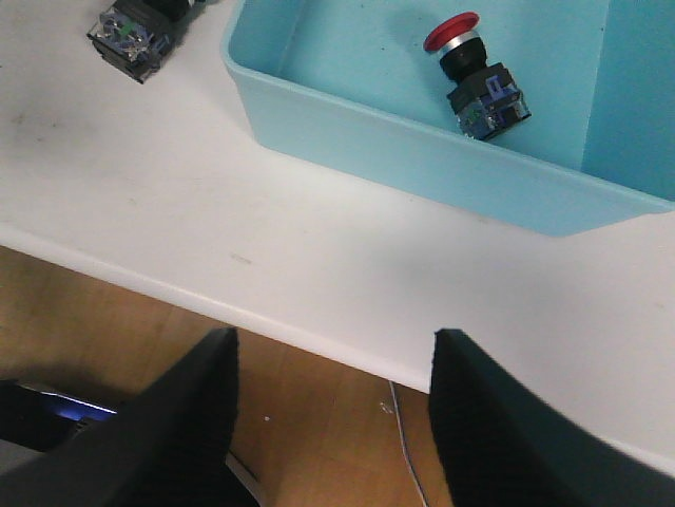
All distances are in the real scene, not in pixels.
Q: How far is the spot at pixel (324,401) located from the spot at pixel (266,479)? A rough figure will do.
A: Roughly 17 cm
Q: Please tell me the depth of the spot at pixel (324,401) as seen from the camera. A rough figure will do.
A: Roughly 101 cm
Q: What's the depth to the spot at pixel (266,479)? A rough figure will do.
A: Roughly 97 cm
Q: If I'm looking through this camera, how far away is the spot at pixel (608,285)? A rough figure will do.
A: Roughly 35 cm
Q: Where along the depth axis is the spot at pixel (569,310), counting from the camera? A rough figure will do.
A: Roughly 34 cm
